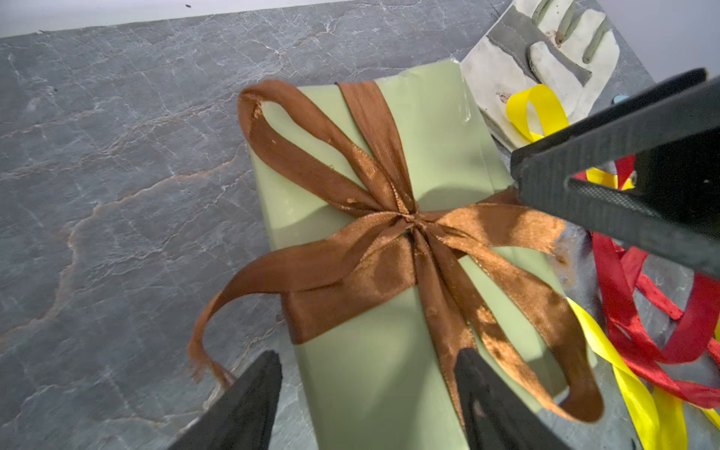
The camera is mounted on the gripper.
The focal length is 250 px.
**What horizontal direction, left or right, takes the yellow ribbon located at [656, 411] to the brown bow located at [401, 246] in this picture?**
left

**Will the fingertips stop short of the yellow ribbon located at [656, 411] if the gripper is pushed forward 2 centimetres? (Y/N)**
Y

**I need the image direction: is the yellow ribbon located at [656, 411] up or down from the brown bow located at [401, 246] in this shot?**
down

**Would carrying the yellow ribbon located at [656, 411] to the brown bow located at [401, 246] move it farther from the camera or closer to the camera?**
closer

